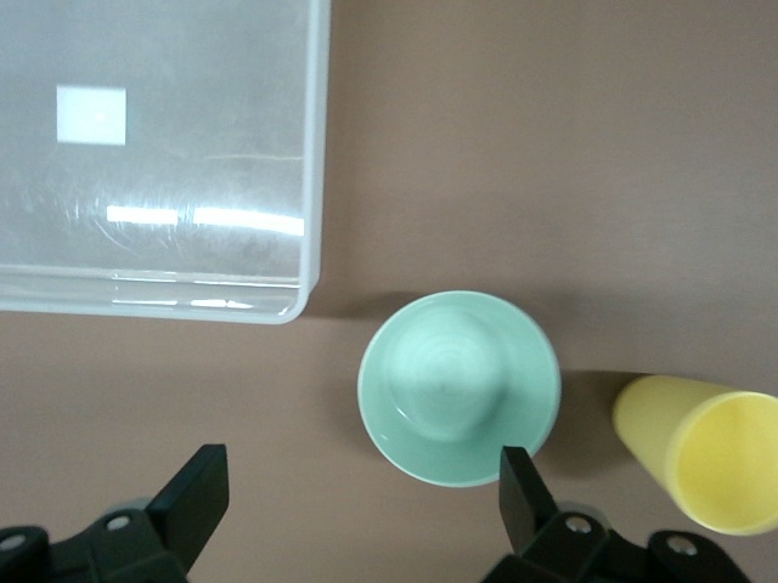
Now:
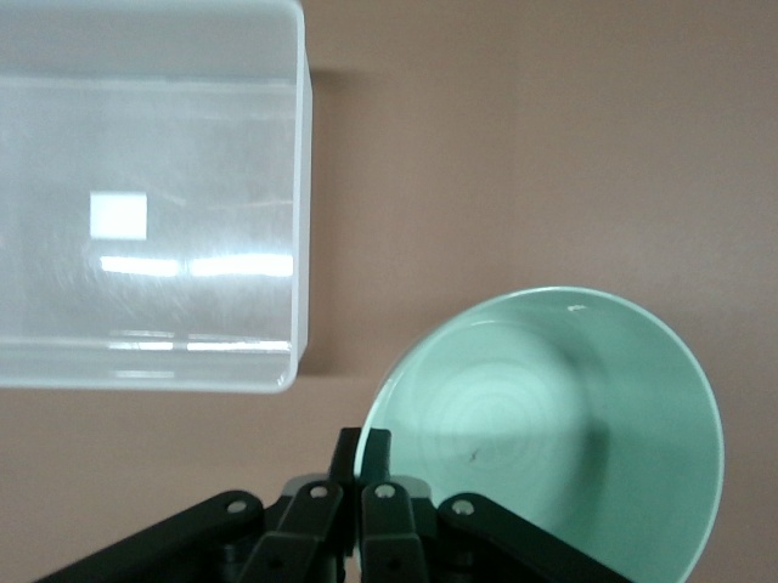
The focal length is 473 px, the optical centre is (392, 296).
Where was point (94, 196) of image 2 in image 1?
[61, 90]
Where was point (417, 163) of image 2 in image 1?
[459, 58]
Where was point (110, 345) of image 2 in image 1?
[83, 275]
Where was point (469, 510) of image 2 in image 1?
on the gripper
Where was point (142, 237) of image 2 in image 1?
[121, 142]
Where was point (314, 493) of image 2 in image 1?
on the gripper
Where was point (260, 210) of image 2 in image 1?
[265, 113]
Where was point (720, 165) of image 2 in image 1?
out of view
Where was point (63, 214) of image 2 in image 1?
[23, 112]
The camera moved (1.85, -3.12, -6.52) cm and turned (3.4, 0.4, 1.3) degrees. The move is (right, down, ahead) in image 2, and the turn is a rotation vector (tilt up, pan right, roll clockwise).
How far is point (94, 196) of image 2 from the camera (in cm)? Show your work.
Same point in image 1: (61, 90)
Lens distortion: small
Corrected for the turn = (61, 90) rotated by (-3.4, -0.4, -1.3) degrees = (60, 129)
Parallax in y = 129 − 196 = -67 px
Pixels from centre = 129 − 296 = -167 px
Depth = (focal length × move down − pixels from centre × move ahead) ÷ parallax = (473 × (-3.12) − (-167) × (-6.52)) ÷ (-67) = (-1475.76 − 1088.84) ÷ (-67) = -2564.6 ÷ (-67) = 38.3 cm
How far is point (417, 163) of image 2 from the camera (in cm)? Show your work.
Same point in image 1: (459, 58)
Lens distortion: small
Corrected for the turn = (459, 58) rotated by (-3.4, -0.4, -1.3) degrees = (449, 91)
Parallax in y = 91 − 163 = -72 px
Pixels from centre = 91 − 296 = -205 px
Depth = (focal length × move down − pixels from centre × move ahead) ÷ parallax = (473 × (-3.12) − (-205) × (-6.52)) ÷ (-72) = (-1475.76 − 1336.6) ÷ (-72) = -2812.36 ÷ (-72) = 39.1 cm
